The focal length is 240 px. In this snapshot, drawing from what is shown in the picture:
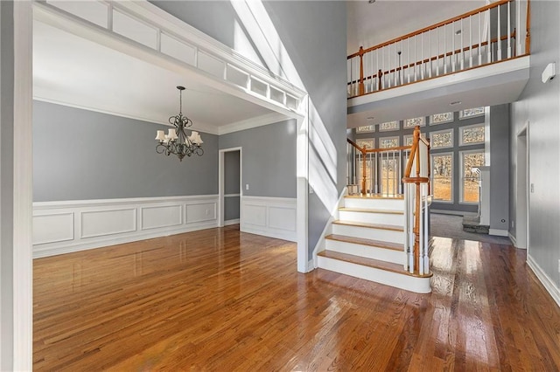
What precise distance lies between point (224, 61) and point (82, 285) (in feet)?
10.4

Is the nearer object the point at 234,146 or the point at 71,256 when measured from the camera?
the point at 71,256

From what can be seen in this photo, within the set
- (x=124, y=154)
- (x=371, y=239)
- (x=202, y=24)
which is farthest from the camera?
(x=124, y=154)

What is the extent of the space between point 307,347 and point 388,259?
1831 mm

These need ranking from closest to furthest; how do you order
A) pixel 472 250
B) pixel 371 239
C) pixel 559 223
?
pixel 559 223, pixel 371 239, pixel 472 250

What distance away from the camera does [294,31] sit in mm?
3270

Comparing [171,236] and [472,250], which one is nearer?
[472,250]

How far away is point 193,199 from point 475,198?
958 cm

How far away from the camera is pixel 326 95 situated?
393 centimetres

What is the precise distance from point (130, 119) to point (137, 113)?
0.19 m

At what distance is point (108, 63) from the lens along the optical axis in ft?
10.9

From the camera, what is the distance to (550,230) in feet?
8.95

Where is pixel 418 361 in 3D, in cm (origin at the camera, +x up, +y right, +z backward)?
(-123, 97, -169)

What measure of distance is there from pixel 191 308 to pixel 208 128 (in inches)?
202

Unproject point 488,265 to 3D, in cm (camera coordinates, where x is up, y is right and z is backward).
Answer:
(-118, 307, -356)

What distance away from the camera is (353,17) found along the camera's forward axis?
534 cm

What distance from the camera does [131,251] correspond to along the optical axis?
4453 mm

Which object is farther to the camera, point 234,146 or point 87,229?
point 234,146

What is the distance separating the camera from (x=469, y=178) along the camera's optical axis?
8.85 metres

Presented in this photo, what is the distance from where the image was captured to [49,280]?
3143mm

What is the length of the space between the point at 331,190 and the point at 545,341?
2718mm

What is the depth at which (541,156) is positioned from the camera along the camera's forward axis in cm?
304

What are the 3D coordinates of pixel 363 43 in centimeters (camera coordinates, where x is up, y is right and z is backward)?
(368, 215, -623)
